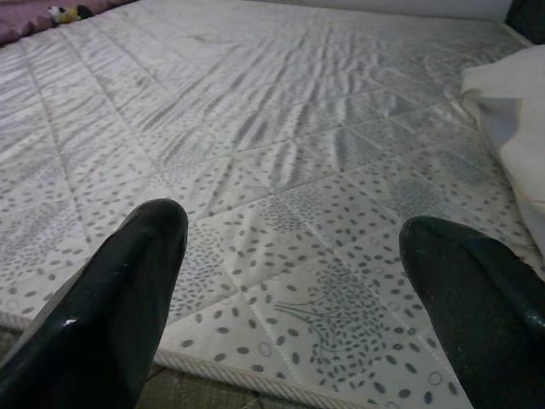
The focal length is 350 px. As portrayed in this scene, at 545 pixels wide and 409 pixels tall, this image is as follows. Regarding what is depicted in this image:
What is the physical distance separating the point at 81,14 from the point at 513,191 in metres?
1.177

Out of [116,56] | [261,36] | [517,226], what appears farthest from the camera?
[261,36]

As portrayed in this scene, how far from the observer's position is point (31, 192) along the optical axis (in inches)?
15.45

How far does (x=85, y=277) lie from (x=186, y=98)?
0.583 m

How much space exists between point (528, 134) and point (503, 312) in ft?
1.450

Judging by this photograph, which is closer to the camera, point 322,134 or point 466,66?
point 322,134

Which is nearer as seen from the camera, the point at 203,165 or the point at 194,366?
the point at 194,366

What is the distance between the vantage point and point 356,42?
929 mm

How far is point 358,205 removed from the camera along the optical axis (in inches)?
15.73

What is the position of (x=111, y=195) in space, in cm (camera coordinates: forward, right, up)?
(39.2, -18.5, 1.0)

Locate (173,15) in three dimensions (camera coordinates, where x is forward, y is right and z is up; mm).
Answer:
(1067, -314, 585)

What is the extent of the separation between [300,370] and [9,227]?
12.59 inches

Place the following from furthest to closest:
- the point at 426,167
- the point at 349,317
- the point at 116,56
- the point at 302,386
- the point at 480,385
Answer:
1. the point at 116,56
2. the point at 426,167
3. the point at 349,317
4. the point at 302,386
5. the point at 480,385

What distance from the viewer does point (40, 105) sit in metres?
0.565

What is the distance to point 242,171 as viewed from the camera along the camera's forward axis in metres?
0.437

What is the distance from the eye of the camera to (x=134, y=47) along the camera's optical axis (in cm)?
81.4

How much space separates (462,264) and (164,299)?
70mm

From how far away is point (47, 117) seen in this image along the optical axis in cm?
53.1

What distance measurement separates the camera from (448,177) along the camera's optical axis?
457 millimetres

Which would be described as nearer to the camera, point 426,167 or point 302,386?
point 302,386

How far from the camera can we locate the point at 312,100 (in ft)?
2.033

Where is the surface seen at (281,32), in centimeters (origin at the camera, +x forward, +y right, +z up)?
(96.8, 2.0, 48.3)

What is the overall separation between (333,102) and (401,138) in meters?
0.150
